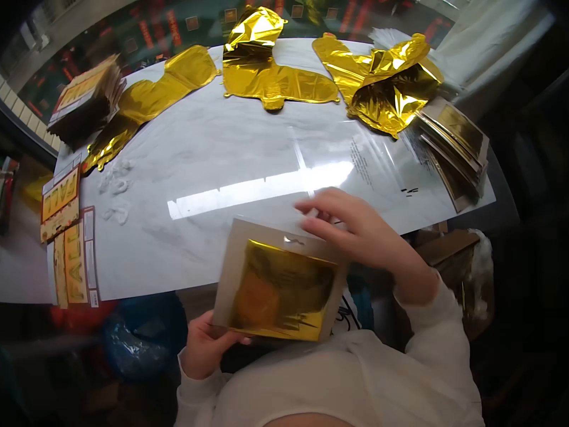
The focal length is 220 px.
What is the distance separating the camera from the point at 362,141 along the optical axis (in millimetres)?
399

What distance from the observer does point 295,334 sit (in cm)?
29.8

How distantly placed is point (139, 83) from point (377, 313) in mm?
975

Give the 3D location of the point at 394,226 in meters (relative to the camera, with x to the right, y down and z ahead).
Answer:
(0.200, 0.021, 0.363)

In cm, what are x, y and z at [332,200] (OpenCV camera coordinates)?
(6.0, -1.7, 27.0)

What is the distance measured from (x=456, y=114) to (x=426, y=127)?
0.15m

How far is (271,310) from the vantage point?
11.61 inches

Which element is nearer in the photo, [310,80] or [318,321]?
[318,321]

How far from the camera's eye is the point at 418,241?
966 millimetres

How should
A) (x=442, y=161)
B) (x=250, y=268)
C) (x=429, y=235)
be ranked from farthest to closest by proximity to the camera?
(x=429, y=235)
(x=442, y=161)
(x=250, y=268)

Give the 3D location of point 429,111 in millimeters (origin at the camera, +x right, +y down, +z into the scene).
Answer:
(367, -270, 425)

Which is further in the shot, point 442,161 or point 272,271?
point 442,161

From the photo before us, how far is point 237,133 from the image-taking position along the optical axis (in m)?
0.38

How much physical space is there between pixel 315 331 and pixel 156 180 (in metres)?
0.38

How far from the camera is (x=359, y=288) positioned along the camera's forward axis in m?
0.63

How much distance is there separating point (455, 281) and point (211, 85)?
1.11 meters

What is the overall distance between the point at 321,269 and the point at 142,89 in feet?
1.92

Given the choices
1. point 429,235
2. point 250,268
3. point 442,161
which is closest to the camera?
point 250,268

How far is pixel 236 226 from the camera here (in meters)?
0.31

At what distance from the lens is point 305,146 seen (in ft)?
1.26

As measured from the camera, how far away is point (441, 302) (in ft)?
0.80

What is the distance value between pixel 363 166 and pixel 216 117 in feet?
0.98
